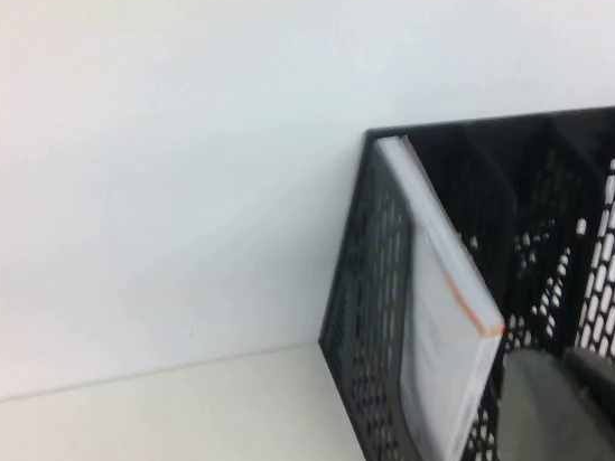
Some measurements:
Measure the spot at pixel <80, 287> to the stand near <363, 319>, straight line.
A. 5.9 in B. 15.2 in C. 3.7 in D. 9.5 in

D

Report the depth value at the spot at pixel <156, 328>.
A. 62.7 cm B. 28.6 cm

A

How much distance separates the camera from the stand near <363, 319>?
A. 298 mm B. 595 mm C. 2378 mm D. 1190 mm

B

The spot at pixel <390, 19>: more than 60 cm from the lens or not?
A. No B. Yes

A

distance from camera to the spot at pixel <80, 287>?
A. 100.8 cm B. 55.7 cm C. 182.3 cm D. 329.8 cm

B

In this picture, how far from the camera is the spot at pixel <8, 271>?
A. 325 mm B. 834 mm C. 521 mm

C

